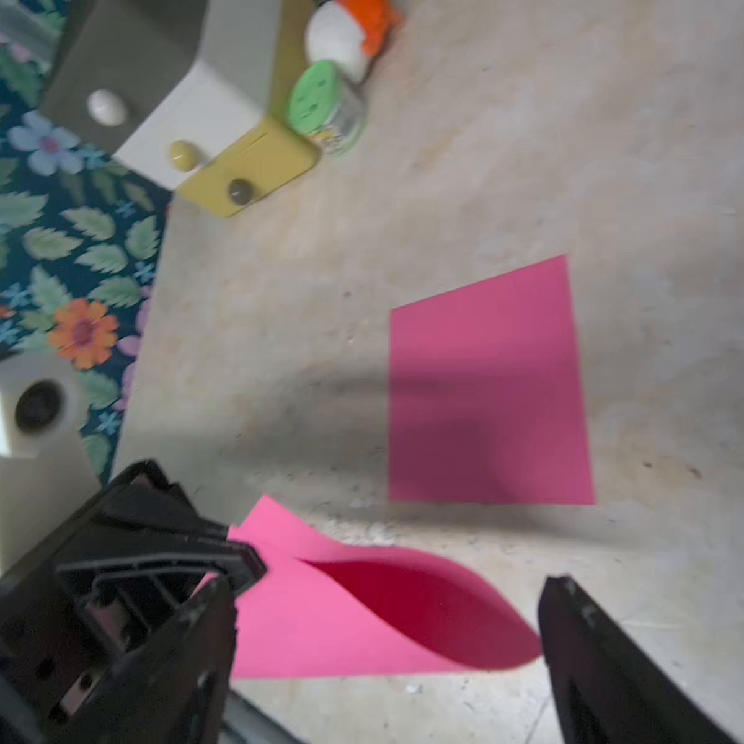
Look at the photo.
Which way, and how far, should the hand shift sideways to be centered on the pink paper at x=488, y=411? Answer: Right by 7 cm.
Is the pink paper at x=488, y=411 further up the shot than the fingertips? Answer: Yes.
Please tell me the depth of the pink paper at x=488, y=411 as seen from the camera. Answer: 28 cm.
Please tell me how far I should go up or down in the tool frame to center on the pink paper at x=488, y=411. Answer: Down by 6 cm.
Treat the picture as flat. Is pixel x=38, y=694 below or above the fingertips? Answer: Below.
